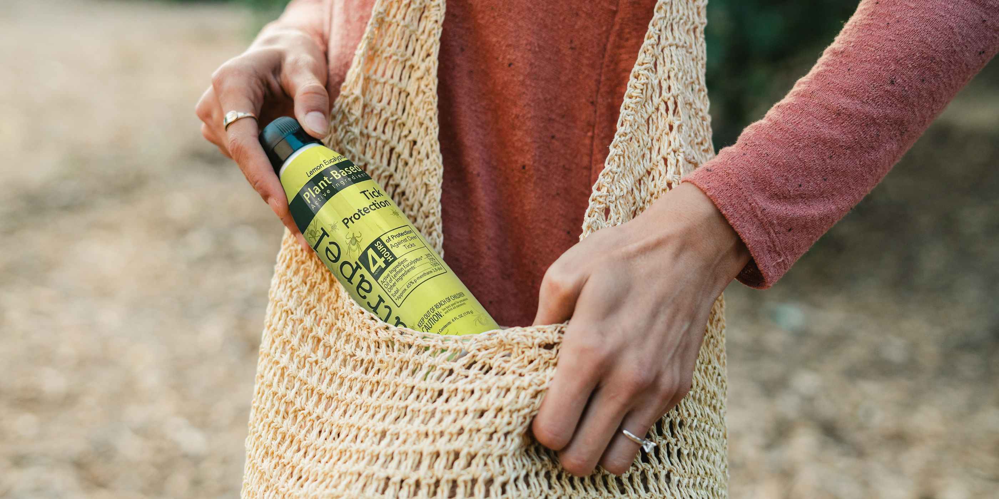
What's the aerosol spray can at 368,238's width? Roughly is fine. 5 centimetres
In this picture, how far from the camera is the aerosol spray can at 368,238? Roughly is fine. 45 centimetres
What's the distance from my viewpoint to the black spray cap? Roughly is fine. 47 centimetres
